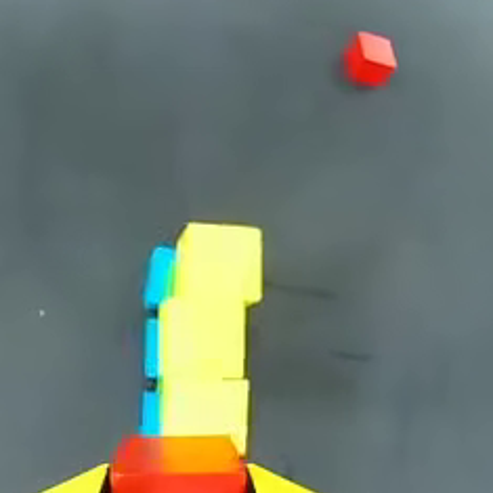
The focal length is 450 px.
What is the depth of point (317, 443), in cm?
26.1
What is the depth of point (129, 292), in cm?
25.1
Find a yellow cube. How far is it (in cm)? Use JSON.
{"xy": [219, 256], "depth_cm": 17.1}
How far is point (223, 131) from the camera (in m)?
0.273
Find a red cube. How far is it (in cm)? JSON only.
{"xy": [370, 57], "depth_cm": 27.3}
